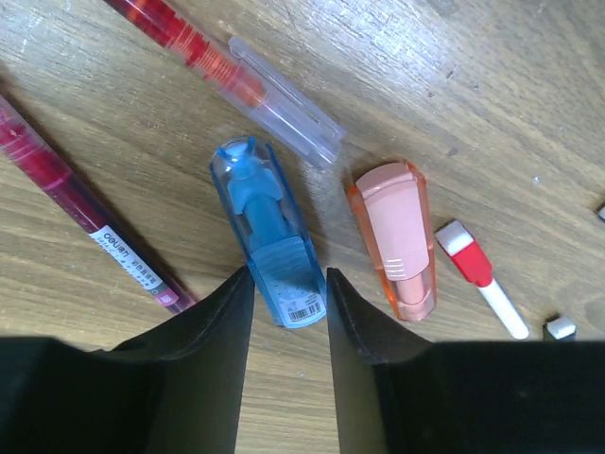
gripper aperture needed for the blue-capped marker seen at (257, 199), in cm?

2.3 cm.

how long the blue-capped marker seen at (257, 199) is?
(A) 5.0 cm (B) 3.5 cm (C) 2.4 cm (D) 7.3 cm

(D)

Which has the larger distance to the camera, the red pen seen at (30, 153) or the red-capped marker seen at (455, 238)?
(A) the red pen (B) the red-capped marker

(B)

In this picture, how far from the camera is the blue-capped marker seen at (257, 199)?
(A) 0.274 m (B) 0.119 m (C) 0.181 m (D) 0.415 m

(B)

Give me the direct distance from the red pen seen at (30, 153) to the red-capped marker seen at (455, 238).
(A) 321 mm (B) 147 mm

(B)

